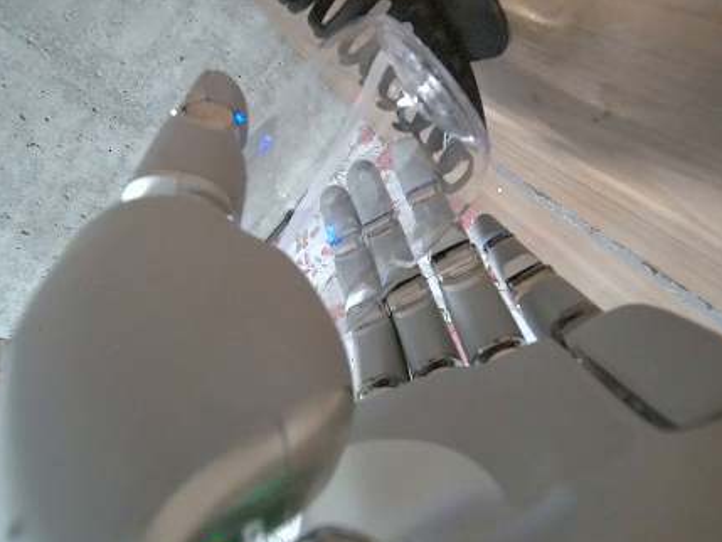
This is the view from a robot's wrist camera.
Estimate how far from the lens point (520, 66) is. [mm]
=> 155 mm, roughly.
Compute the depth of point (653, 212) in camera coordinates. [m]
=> 0.159 m or so.
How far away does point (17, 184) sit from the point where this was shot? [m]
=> It's about 0.668 m away.
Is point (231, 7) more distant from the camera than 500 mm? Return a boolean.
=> true
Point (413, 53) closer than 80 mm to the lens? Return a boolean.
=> false
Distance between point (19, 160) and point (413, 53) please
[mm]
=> About 792 mm, straight-line.
